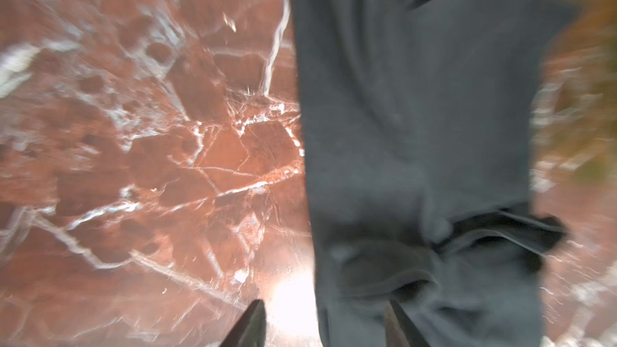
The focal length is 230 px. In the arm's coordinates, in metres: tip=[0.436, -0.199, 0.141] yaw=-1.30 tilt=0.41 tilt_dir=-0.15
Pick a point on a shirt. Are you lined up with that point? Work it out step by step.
Shirt: pixel (410, 120)
Where the gripper would land: (301, 226)
Error right in the picture ~ 0.094 m
Error up in the picture ~ 0.091 m
Picture right, in the arm's axes = (cos(yaw), sin(yaw)) = (cos(-1.30), sin(-1.30)) = (0.267, -0.964)
Picture up, in the arm's axes = (-sin(yaw), cos(yaw)) = (0.964, 0.267)
Move = error right * picture right + error up * picture up = 0.094 * (0.267, -0.964) + 0.091 * (0.964, 0.267) = (0.113, -0.066) m
Target = tip + move = (0.436, -0.199) + (0.113, -0.066) = (0.549, -0.265) m
Distance to move = sqrt(0.113**2 + (-0.066)**2) = 0.131 m
Lined up (within 0.02 m)? 0.131 >= 0.02, so no
